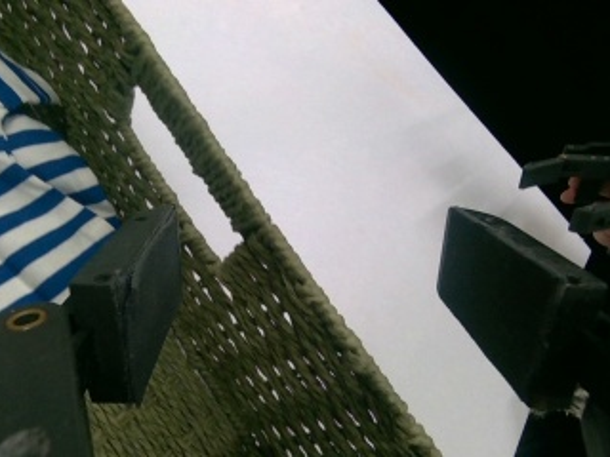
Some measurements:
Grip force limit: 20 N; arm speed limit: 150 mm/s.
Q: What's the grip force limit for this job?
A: The grip force limit is 20 N.
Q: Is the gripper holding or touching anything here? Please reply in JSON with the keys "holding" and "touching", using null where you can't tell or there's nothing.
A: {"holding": null, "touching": null}
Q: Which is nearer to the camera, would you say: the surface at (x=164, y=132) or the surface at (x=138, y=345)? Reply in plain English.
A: The surface at (x=138, y=345) is in front.
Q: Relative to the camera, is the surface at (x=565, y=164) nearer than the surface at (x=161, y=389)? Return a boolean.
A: False
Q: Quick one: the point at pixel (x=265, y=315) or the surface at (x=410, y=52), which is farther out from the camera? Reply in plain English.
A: The surface at (x=410, y=52) sits farther back.
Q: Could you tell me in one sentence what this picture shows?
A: Two dark gripper fingers reach over a green woven basket with a blue and white striped cloth inside, set on a white surface.
